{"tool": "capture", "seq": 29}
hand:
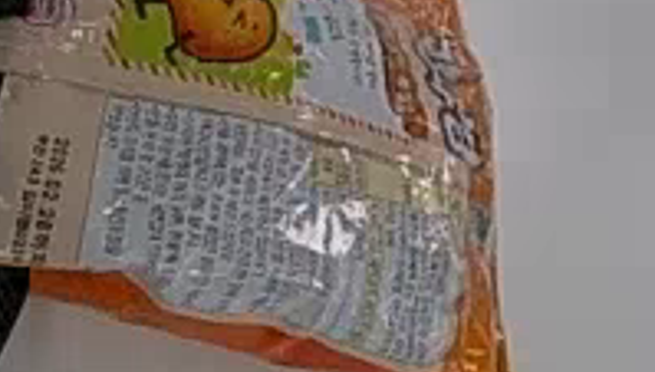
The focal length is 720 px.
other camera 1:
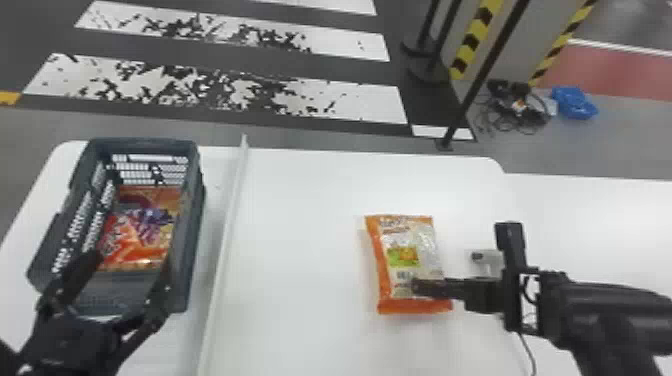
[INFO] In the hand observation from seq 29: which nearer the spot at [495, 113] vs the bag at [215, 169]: bag at [215, 169]
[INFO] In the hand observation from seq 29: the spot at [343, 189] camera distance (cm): 20.1
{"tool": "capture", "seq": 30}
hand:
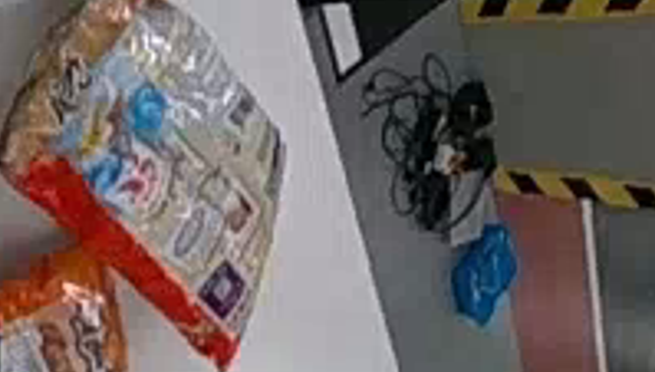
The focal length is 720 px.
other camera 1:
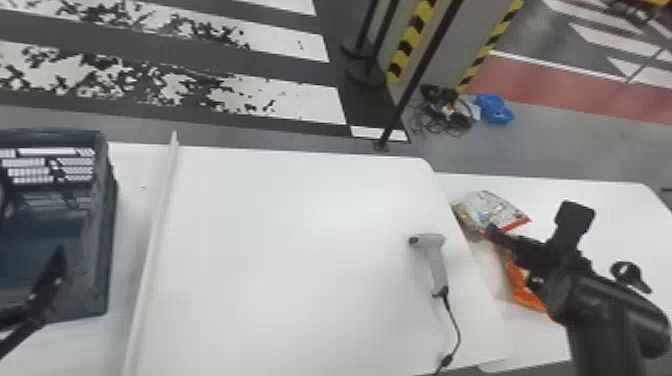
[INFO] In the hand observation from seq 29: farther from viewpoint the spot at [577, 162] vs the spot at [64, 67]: spot at [577, 162]
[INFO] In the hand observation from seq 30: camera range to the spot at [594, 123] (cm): 218.5
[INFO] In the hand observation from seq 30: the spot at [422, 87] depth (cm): 212.9
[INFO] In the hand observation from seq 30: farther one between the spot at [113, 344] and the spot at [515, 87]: spot at [515, 87]
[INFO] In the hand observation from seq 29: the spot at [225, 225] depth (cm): 17.8
